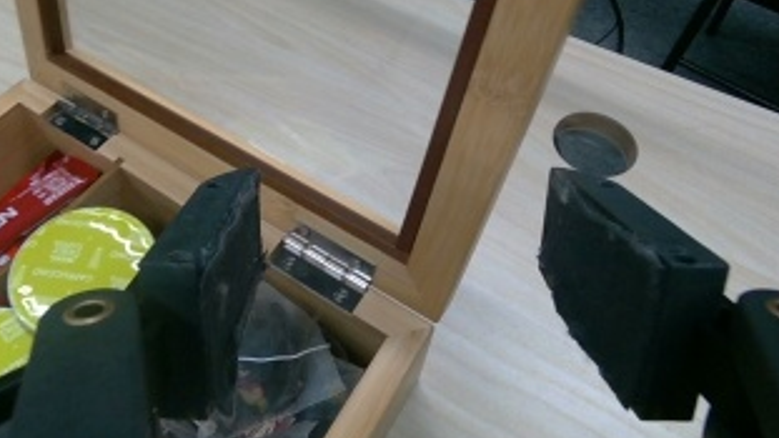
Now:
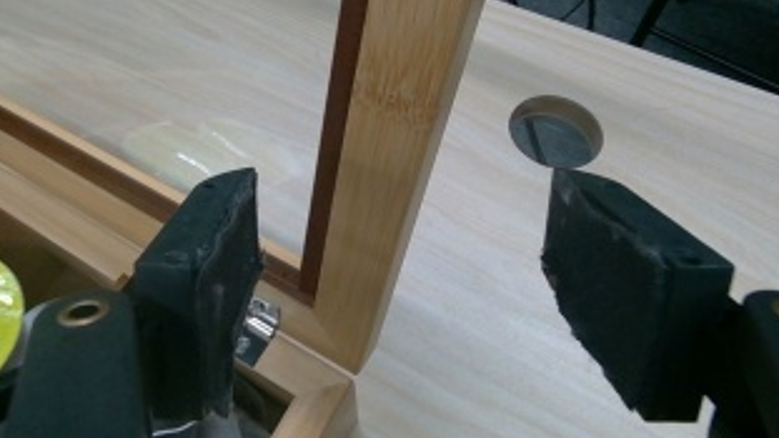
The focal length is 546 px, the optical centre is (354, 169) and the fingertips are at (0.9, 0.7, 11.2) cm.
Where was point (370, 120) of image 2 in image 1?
[479, 107]
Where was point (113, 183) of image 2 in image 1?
[239, 159]
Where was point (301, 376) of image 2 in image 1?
[392, 321]
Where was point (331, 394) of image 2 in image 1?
[417, 336]
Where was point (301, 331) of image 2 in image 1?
[393, 285]
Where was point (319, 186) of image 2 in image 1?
[429, 160]
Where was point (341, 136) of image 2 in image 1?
[454, 120]
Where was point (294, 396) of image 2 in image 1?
[387, 336]
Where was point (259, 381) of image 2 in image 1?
[351, 328]
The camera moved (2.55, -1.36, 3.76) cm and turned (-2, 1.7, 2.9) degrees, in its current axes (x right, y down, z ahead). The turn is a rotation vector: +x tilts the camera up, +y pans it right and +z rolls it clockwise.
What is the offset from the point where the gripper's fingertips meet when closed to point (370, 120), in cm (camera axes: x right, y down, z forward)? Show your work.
Match in image 1: (479, 107)
Lens distortion: small
Without the rotation = (479, 107) rotated by (2, -1.7, -2.9) degrees = (459, 82)
Shift in x = 459 - 370 = 89 px
Pixels from centre = 459 - 354 = 105 px
Depth = (focal length × move right - pixels from centre × move ahead) / shift = (546 × 2.55 - 105 × 3.76) / 89 = (1392.3 - 394.8) / 89 = 997.5 / 89 = 11.2 cm
Right of the camera = (x - centre x) × depth / focal length = (370 - 354) × 11.2 / 546 = 0.3 cm
Down from the camera = (y - centre y) × depth / focal length = (120 - 169) × 11.2 / 546 = -1.0 cm
Offset = (right, down, depth) - fingertips = (0.3, -1.0, 11.2) - (0.9, 0.7, 11.2) = (-0.6, -1.7, 0.0) cm
Would the fingertips close on that exact spot? maybe
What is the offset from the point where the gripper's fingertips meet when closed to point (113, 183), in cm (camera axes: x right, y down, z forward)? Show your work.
Match in image 1: (239, 159)
Lens distortion: small
Without the rotation = (239, 159) rotated by (2, -1.7, -2.9) degrees = (221, 146)
Shift in x = 221 - 113 = 108 px
Pixels from centre = 221 - 354 = -133 px
Depth = (focal length × move right - pixels from centre × move ahead) / shift = (546 × 2.55 - (-133) × 3.76) / 108 = (1392.3 - (-500.08)) / 108 = 1892.38 / 108 = 17.5 cm
Right of the camera = (x - centre x) × depth / focal length = (113 - 354) × 17.5 / 546 = -7.7 cm
Down from the camera = (y - centre y) × depth / focal length = (183 - 169) × 17.5 / 546 = 0.4 cm
Offset = (right, down, depth) - fingertips = (-7.7, 0.4, 17.5) - (0.9, 0.7, 11.2) = (-8.6, -0.3, 6.3) cm
Would the fingertips close on that exact spot? no
